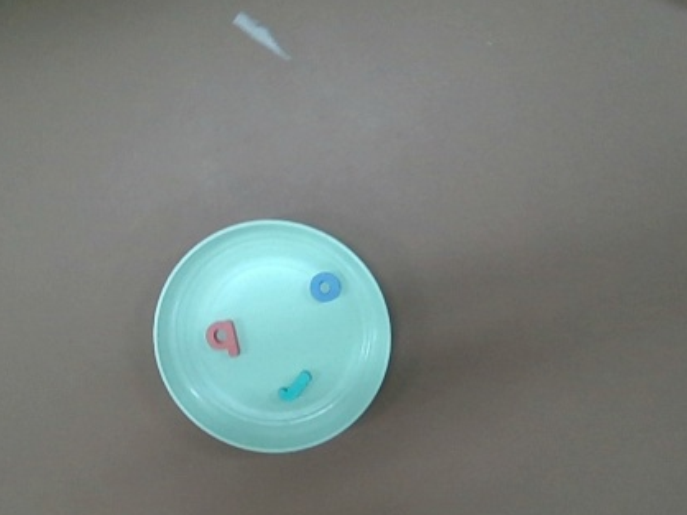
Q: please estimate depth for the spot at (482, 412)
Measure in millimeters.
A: 562 mm
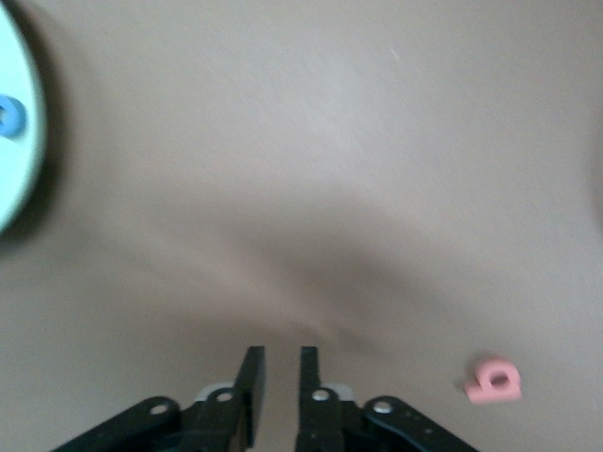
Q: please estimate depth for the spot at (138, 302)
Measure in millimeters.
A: 245 mm
